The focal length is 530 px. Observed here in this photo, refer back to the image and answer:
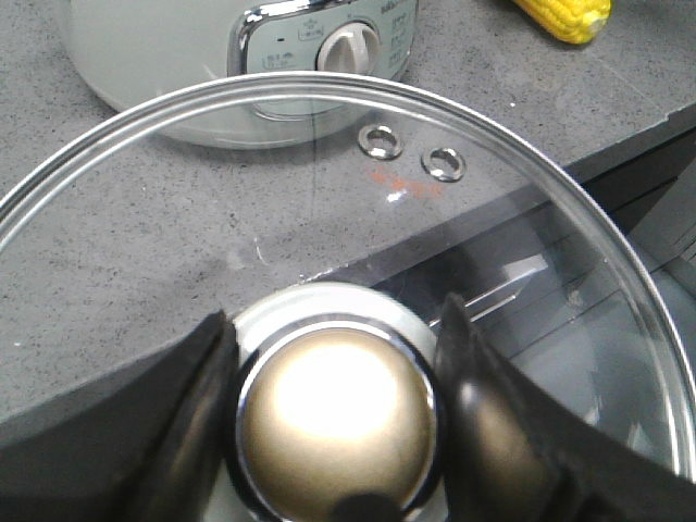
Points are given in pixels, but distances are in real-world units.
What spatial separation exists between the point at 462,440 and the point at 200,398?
48 mm

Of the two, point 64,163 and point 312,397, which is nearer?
point 312,397

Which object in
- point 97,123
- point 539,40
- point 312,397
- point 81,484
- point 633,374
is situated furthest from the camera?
point 539,40

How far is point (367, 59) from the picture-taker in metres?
0.298

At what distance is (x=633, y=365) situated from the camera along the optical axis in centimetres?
19.1

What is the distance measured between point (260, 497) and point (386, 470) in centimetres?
2.3

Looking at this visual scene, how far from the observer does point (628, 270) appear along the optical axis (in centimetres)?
18.7

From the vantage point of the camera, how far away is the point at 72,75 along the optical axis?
1.303 feet

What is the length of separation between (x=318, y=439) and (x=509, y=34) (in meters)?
0.457

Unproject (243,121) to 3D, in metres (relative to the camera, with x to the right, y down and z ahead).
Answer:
(-0.063, -0.069, 0.317)

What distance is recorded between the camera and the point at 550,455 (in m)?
0.073

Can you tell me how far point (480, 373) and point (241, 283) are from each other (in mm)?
228

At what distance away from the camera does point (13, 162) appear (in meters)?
0.345

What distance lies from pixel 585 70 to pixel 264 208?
11.84 inches

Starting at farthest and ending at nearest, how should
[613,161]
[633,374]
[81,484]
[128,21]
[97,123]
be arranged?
[613,161] > [97,123] > [128,21] > [633,374] > [81,484]

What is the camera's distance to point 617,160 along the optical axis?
1.424ft

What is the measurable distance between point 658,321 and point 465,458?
11.8 centimetres

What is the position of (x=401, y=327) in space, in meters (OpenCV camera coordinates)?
(0.012, 0.020, 0.120)

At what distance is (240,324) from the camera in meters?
0.118

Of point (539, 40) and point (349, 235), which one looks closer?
point (349, 235)

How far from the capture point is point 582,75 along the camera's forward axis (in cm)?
44.6

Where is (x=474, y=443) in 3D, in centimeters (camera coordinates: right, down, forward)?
(2.2, 3.6, 9.5)

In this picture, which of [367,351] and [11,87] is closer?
[367,351]
